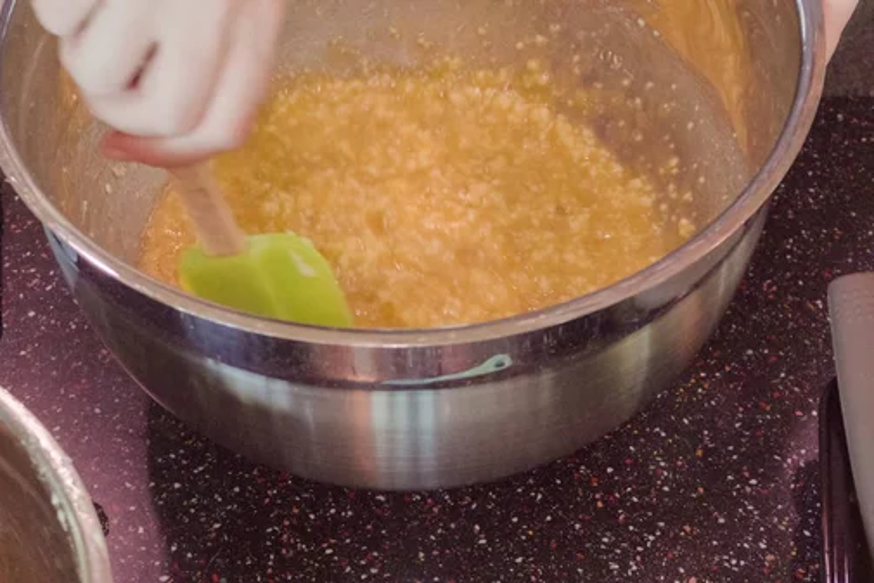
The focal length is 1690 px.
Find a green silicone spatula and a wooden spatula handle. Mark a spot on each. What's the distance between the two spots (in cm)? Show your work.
Green silicone spatula: pixel (253, 262), depth ≈ 70.8 cm
Wooden spatula handle: pixel (208, 211), depth ≈ 70.8 cm
Offset across the image ≈ 2.8 cm
Depth offset = 70.8 − 70.8 = 0.0 cm
Straight-line distance = √(offset across the image² + depth offset²) = √(2.8² + 0.0²) = 2.8 cm
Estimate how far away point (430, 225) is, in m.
0.800
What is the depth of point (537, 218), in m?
0.801
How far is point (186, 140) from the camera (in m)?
0.646
